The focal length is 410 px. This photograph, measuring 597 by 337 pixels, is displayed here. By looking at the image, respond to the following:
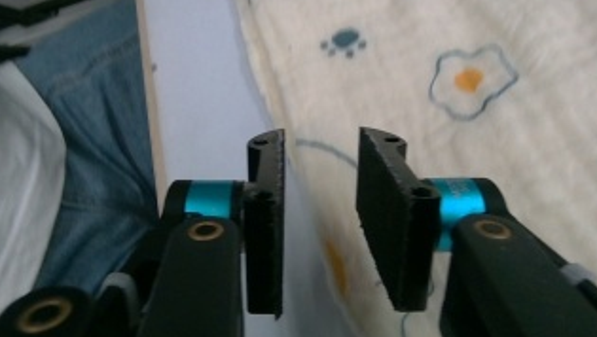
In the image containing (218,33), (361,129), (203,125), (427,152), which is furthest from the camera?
(218,33)

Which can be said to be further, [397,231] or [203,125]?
[203,125]

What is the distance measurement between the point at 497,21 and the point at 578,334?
0.451ft

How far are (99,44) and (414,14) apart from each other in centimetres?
26.3

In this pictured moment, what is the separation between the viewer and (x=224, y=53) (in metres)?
0.178

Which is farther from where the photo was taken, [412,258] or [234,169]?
[234,169]

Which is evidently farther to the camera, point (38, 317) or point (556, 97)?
point (556, 97)

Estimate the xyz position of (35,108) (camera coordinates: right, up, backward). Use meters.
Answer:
(-0.197, 0.045, -0.296)

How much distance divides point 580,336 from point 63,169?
284 millimetres

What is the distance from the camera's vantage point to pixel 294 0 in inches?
7.29

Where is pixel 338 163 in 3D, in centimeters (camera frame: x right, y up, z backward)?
(1.3, 0.2, -14.0)

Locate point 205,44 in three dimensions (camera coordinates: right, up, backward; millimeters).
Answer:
(-43, 57, -184)

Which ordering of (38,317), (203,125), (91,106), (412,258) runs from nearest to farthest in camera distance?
(38,317), (412,258), (203,125), (91,106)

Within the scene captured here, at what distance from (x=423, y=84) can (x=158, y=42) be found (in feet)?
0.406

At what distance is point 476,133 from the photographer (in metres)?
0.135

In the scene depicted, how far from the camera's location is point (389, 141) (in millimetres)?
97

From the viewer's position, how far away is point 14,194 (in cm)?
23.1

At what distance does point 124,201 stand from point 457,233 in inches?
10.24

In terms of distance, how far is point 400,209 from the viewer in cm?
7.5

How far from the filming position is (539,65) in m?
0.143

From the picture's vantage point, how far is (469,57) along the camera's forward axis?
5.92 inches

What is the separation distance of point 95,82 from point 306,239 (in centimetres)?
25.4

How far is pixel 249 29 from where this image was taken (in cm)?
18.3
